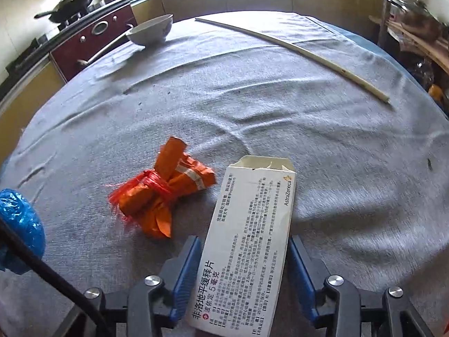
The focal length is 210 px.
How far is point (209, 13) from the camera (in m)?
1.05
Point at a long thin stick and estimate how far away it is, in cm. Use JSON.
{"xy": [300, 51], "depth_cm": 25.6}
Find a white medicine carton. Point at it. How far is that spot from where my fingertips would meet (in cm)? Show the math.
Where the fingertips would meet: pixel (242, 242), depth ≈ 12.9 cm
White medicine carton: pixel (248, 251), depth ≈ 10.7 cm
Ahead = object depth - fingertip depth = 10.7 - 12.9 = -2.2 cm
Right of the fingertips ≈ 0.3 cm
Down from the fingertips ≈ -0.1 cm
Total distance = √(ahead² + right² + down²) = √((-2.2)² + 0.3² + (-0.1)²) = 2.2 cm
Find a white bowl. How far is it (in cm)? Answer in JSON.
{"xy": [151, 30], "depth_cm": 33.1}
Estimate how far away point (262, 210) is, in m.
0.12
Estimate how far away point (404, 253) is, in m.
0.10
